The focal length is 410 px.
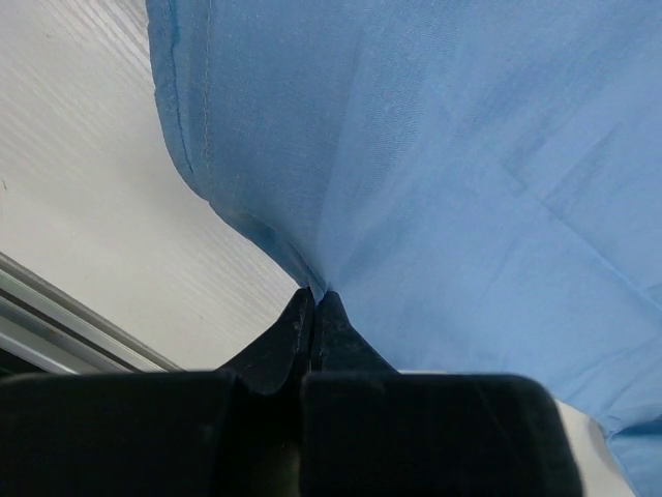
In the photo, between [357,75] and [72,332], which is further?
[72,332]

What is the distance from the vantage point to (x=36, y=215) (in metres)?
0.17

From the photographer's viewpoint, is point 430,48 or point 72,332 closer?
point 430,48

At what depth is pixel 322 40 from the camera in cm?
14.9

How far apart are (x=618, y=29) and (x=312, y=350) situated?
0.568 ft

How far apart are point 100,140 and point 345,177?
0.329 feet

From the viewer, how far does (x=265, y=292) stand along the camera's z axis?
210 millimetres

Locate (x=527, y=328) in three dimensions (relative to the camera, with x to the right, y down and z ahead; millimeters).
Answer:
(120, 46, 251)

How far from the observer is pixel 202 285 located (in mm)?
202

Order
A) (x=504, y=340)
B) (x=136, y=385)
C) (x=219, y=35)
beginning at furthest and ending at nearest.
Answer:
(x=504, y=340)
(x=219, y=35)
(x=136, y=385)

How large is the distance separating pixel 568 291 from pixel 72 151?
261 mm

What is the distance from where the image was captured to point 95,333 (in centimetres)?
21.1

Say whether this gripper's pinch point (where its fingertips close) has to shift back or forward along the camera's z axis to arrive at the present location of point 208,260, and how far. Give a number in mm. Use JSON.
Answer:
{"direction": "forward", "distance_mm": 45}

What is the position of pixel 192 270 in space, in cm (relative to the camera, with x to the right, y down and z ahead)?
(-6.8, 0.8, 19.6)

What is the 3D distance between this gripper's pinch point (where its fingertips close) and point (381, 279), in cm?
7.2

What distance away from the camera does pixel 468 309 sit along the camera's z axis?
0.24m

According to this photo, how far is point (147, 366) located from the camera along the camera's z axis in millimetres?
226

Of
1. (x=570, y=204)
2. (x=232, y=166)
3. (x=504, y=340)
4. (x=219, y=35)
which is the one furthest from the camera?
(x=504, y=340)

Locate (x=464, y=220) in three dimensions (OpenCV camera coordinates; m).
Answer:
(0.066, -0.017, 0.202)

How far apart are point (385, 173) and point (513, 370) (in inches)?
6.85

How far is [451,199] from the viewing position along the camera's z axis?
195 mm

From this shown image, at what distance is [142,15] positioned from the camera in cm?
13.8

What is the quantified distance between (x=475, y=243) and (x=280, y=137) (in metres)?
0.11

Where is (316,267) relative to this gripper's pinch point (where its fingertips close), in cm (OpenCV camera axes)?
(-0.3, -1.0, 4.7)

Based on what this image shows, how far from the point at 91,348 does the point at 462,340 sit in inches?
8.46

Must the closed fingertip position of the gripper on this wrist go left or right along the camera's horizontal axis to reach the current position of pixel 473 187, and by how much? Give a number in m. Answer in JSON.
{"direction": "right", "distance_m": 0.072}

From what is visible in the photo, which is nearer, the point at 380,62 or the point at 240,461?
the point at 240,461
